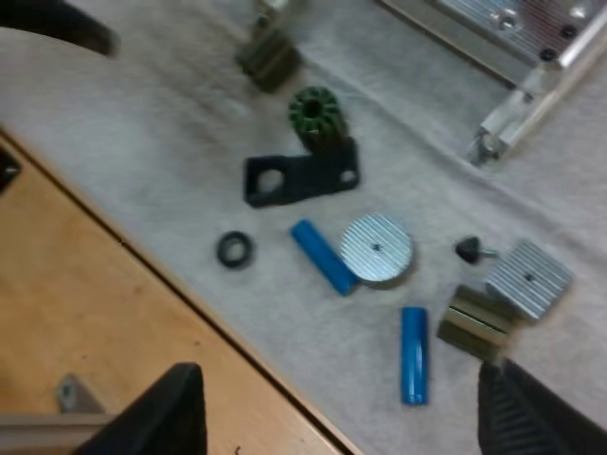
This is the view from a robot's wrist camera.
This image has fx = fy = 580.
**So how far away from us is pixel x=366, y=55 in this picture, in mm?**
About 477mm.

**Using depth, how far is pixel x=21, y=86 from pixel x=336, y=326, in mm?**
About 391mm.

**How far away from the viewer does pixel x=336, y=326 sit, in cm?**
About 42.5cm.

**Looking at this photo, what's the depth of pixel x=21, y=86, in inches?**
About 22.2in.

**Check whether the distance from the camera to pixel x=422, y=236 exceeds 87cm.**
No.

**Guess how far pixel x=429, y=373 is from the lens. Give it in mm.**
About 400mm.

